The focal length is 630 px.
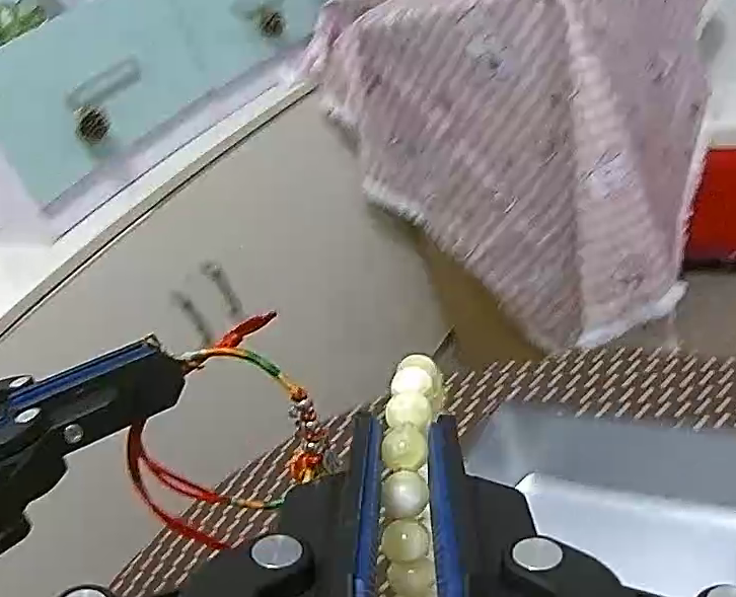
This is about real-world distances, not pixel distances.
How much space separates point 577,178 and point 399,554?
88.4cm

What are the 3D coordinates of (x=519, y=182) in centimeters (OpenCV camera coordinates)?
(25.7, -19.6, 103.3)

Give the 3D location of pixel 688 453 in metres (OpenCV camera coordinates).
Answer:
(0.142, 0.070, 0.248)

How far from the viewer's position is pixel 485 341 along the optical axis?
139.3 centimetres

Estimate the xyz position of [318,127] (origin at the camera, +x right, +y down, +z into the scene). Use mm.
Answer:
(-89, -304, 1087)

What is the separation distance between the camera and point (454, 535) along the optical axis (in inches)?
3.22

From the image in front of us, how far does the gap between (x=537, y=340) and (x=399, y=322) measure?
29.4cm

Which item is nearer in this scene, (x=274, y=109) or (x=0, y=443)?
(x=0, y=443)

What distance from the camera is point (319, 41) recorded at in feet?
3.51

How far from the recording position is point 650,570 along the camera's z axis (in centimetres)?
25.7

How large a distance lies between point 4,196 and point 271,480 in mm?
738

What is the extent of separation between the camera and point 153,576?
0.37 meters

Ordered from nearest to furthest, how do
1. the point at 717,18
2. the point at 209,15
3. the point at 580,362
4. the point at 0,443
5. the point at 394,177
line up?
1. the point at 0,443
2. the point at 580,362
3. the point at 209,15
4. the point at 394,177
5. the point at 717,18

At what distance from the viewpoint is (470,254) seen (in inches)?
47.16

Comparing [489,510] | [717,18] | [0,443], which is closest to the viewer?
[489,510]

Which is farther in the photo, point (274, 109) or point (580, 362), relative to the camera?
point (274, 109)

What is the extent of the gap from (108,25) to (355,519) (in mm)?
974

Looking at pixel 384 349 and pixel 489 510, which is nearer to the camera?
pixel 489 510

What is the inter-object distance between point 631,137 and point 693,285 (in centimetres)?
65.5

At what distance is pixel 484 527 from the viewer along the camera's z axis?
8.5 centimetres

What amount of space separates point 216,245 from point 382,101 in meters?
0.41

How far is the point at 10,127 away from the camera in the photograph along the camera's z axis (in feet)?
2.50

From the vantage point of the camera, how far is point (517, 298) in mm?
1178
